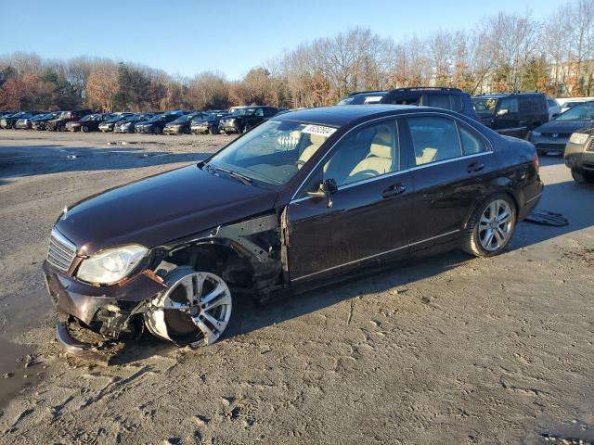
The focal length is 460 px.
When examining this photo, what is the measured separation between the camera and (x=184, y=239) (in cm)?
330

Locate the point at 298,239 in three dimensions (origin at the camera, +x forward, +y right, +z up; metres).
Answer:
(3.69, 0.01, -0.14)

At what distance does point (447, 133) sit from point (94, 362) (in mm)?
3871

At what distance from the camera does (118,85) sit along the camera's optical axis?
228 feet

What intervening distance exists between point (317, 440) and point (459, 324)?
5.72 feet

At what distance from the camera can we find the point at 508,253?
5.30 metres

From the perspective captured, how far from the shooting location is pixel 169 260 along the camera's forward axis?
3.34m

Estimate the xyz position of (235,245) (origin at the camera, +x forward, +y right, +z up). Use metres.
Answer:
(3.49, -0.47, -0.17)

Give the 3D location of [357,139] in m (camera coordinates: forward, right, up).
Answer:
(4.18, 0.55, 0.75)

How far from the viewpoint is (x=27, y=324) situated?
3920 mm

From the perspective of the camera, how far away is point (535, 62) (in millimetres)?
45906

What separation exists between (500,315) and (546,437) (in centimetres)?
146

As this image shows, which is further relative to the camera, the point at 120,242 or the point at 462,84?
the point at 462,84

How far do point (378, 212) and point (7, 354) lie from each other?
315 cm

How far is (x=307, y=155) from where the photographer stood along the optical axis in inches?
159

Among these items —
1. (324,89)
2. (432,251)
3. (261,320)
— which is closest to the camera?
(261,320)

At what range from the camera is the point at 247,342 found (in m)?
3.54

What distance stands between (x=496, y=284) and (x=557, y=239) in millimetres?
1847

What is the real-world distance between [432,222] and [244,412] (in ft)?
8.68

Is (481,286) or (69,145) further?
(69,145)

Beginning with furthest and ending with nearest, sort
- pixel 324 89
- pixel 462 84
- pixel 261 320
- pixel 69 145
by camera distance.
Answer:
pixel 324 89
pixel 462 84
pixel 69 145
pixel 261 320

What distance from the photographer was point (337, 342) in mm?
3500

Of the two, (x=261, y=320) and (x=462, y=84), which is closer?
(x=261, y=320)
